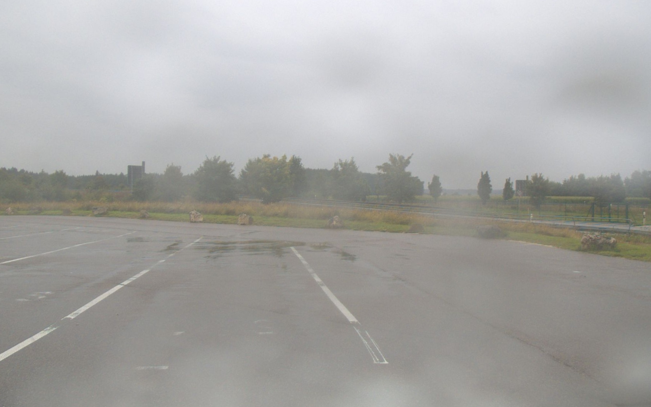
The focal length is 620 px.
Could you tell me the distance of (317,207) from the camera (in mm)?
41741

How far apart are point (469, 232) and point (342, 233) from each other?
5.64 meters

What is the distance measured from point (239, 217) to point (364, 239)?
606 inches

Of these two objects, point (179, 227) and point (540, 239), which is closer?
point (540, 239)

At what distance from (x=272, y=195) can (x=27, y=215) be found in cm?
2725

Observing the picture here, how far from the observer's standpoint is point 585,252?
685 inches

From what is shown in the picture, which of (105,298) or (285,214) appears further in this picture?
(285,214)

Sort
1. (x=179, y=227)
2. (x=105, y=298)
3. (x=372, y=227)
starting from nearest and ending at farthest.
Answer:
(x=105, y=298), (x=372, y=227), (x=179, y=227)

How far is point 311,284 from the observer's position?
37.4 ft

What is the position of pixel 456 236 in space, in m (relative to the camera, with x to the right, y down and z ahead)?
(5.33, 1.27, 25.43)

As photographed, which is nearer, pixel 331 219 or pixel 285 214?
pixel 331 219

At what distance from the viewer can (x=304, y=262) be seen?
1538cm

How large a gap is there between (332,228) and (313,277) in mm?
19174

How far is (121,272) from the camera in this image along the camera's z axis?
13.0 m

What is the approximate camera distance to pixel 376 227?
30.8m

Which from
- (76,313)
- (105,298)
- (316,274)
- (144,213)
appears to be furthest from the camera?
(144,213)

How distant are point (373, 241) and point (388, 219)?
380 inches

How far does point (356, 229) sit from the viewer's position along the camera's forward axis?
3097 cm

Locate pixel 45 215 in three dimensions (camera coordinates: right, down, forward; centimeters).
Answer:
(-2284, 91, 5052)

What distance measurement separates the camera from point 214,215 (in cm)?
4064

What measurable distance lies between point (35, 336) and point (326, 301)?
4140 millimetres

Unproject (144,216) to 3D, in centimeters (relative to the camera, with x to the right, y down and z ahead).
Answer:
(-1235, 85, 4227)

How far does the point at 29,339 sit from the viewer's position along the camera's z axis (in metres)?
6.60
